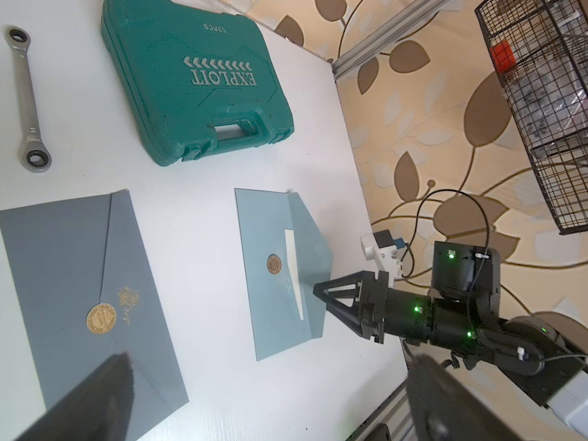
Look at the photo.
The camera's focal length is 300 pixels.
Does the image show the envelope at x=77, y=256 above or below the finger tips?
above
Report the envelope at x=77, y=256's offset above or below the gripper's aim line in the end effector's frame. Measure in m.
down 0.083 m
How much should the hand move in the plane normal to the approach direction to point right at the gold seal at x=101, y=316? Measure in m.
left 0.161 m, down 0.131 m
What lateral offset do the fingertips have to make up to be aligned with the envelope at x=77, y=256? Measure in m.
left 0.183 m
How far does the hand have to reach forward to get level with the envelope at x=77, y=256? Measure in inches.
around 6.6 in
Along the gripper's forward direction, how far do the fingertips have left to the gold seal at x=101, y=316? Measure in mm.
around 144 mm
